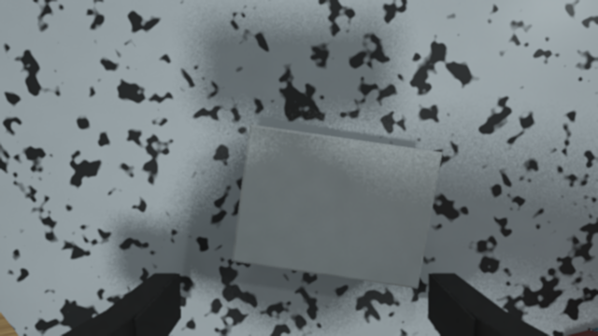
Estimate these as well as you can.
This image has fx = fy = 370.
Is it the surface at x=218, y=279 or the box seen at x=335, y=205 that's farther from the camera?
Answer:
the surface at x=218, y=279
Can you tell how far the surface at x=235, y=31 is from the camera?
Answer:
5.6in
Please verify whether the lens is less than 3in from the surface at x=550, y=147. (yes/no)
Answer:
no
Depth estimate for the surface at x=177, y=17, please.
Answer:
5.6in
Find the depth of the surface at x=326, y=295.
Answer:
6.0in
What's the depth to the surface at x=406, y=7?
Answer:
5.6in
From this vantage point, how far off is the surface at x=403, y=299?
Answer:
6.0in
